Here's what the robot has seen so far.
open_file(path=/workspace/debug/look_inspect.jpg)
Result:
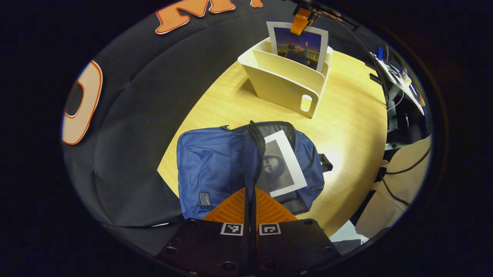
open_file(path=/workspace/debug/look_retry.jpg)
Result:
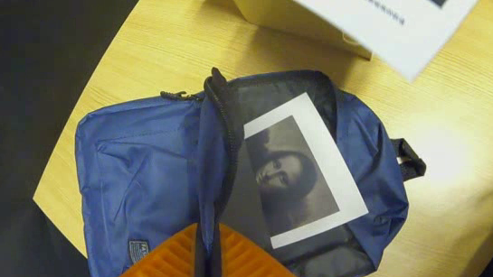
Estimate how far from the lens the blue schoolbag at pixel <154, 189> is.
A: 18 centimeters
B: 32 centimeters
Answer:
B
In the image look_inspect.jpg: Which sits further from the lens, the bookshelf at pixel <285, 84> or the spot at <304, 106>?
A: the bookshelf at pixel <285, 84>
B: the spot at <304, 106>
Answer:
B
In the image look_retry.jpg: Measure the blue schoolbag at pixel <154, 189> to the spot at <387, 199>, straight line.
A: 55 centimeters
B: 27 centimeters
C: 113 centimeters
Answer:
B
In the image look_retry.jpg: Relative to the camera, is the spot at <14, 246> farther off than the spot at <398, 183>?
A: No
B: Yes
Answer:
B
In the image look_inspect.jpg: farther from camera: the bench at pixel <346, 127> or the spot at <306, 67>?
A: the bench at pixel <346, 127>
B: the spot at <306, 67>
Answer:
A
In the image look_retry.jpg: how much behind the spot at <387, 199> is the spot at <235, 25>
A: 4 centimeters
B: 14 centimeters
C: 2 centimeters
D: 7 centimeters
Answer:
B
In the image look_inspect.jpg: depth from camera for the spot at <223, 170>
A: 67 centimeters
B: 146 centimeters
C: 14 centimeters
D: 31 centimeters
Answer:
D
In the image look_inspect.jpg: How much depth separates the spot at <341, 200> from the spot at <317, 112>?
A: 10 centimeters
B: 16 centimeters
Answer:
A
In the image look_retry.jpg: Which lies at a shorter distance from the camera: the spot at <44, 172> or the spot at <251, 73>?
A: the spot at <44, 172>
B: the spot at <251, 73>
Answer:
B
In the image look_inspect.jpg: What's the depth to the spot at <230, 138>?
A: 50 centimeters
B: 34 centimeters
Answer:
B
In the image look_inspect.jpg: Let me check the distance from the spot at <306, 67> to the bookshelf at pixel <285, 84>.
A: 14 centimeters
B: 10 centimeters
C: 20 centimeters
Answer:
B
